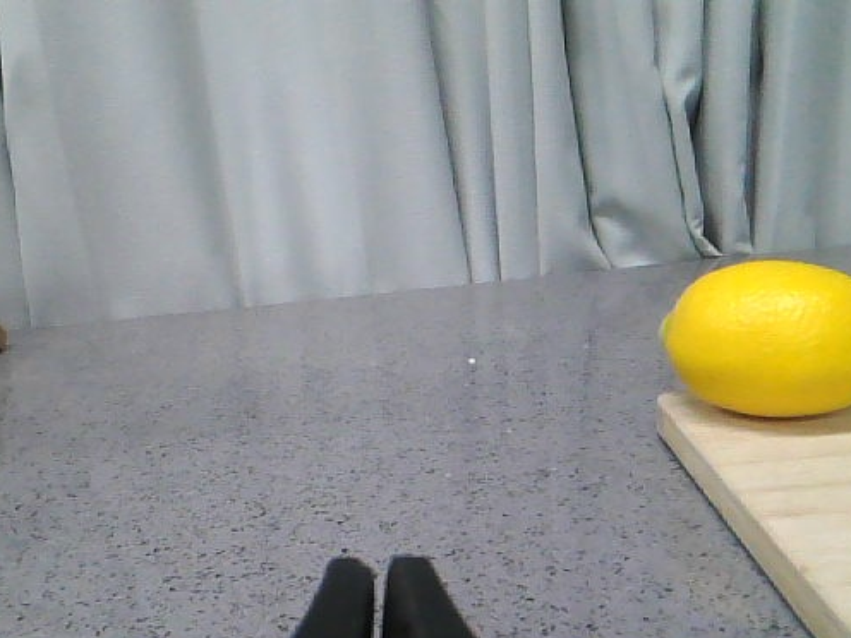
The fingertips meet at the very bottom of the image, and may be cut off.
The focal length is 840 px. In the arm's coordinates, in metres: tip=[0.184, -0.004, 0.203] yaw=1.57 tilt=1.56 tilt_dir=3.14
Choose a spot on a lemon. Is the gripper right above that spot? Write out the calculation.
Lemon: at (784, 337)
Where the gripper would land: below the image
Offset right in the image ≈ 0.153 m
Offset up in the image ≈ 0.207 m
Image right, in the arm's axes = (cos(yaw), sin(yaw)) = (cos(1.57), sin(1.57)) = (0.001, 1.000)
Image up, in the arm's axes = (-sin(yaw), cos(yaw)) = (-1.000, 0.001)
Move = offset right × image right + offset up × image up = 0.153 × (0.001, 1.000) + 0.207 × (-1.000, 0.001) = (-0.207, 0.153) m
New position = tip + move = (0.184, -0.004) + (-0.207, 0.153) = (-0.023, 0.149) m
Distance to move = √((-0.207)² + 0.153²) = 0.257 m
Lined up (within 0.02 m)? 0.257 ≥ 0.02, so no
